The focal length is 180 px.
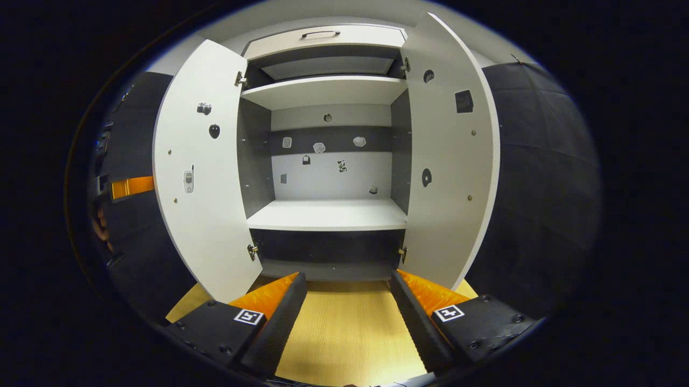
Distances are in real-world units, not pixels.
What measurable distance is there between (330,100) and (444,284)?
0.684 m

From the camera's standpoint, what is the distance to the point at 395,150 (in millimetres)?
576

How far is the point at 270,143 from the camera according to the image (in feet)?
2.012

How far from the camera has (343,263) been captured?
0.539 m

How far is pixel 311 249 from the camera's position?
0.620 m

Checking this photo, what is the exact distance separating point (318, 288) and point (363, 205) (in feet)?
1.233

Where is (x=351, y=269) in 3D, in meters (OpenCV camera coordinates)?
(0.018, 0.258, 0.508)

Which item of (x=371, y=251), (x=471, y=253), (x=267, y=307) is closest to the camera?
(x=267, y=307)

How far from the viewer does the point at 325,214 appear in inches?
20.73

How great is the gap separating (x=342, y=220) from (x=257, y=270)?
0.345 metres

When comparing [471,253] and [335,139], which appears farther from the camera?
[335,139]

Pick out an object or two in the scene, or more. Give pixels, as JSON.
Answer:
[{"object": "wooden floor", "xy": [344, 338]}]

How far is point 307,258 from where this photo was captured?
1.850ft

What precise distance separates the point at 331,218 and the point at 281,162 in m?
0.348

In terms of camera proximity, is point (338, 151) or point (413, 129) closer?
point (413, 129)

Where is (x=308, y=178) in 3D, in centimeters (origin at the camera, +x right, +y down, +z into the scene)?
(-14.7, -8.7, 66.2)

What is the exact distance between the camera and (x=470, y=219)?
0.182 m

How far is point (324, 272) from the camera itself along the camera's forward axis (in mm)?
491
